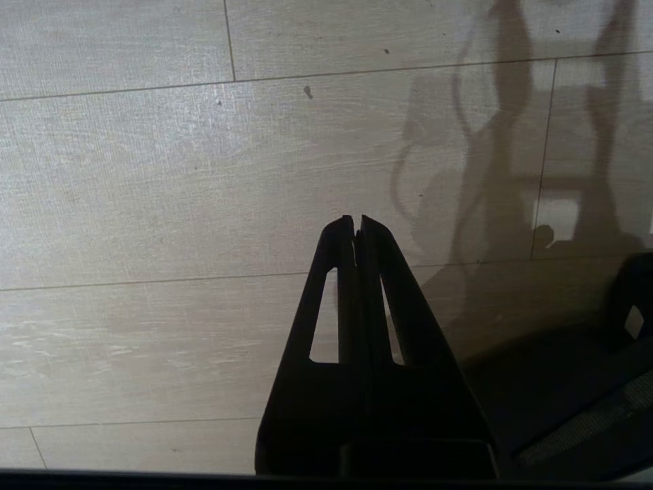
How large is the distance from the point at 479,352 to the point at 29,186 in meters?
0.511

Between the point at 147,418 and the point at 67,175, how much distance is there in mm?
312

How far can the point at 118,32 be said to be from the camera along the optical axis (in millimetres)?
379

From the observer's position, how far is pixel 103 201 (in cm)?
43.8

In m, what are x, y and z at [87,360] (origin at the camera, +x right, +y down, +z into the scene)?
(-0.282, 0.136, 0.513)

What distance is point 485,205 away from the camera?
442 millimetres

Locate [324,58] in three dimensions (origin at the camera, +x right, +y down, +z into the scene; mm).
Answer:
(-1, -164, 389)

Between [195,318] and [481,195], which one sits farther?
[195,318]

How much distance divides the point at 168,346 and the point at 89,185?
7.75 inches

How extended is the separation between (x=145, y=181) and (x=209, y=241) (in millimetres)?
85

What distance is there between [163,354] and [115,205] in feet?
0.601

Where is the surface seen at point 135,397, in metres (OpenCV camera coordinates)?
(-0.234, 0.188, 0.534)

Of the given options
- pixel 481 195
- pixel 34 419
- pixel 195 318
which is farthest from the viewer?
pixel 34 419

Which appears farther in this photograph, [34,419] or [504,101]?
[34,419]

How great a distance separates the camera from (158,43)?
383 millimetres

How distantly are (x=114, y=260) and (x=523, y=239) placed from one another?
0.427 metres

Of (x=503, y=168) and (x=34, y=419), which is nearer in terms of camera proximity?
(x=503, y=168)

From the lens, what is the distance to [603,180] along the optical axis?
43.1cm

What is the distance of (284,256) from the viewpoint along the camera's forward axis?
1.512 feet

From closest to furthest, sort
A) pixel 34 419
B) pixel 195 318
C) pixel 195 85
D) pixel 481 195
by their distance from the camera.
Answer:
1. pixel 195 85
2. pixel 481 195
3. pixel 195 318
4. pixel 34 419

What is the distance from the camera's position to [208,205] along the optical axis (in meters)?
0.440

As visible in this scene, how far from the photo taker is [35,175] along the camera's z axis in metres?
0.428

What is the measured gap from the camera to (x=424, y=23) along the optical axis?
0.379 m
